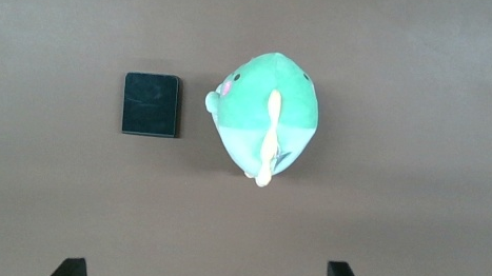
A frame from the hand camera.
Q: How wide is the phone at (150, 105) where the fingers would close on it? Give it in inches.
A: 3.0 inches
Q: Do you think the phone at (150, 105) or the green plush dinosaur at (266, 116) is closer to the camera?
A: The green plush dinosaur
